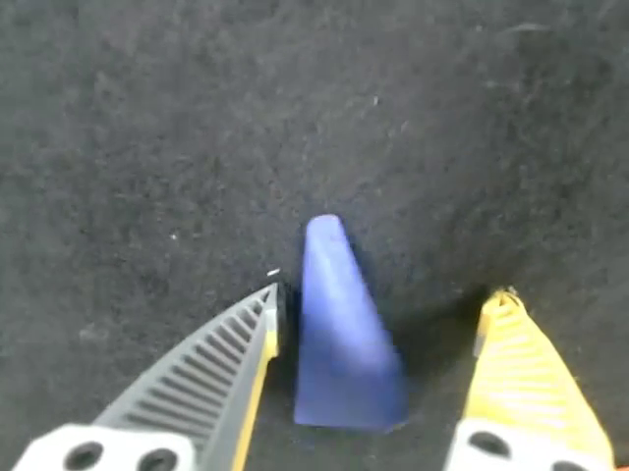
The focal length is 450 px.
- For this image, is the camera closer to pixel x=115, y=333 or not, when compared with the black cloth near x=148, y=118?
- no
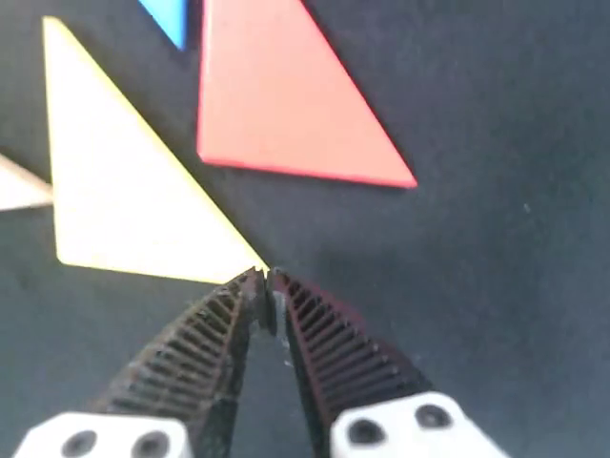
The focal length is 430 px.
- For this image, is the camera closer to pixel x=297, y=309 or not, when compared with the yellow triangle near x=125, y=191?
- yes
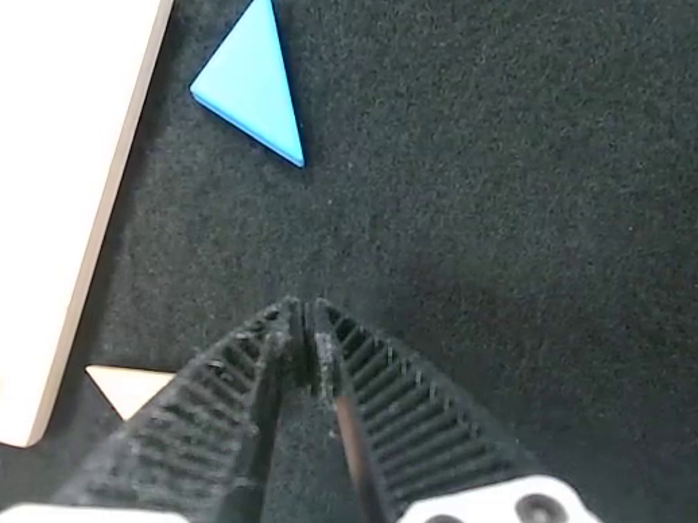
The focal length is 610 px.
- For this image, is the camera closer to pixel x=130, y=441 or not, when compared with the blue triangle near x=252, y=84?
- yes
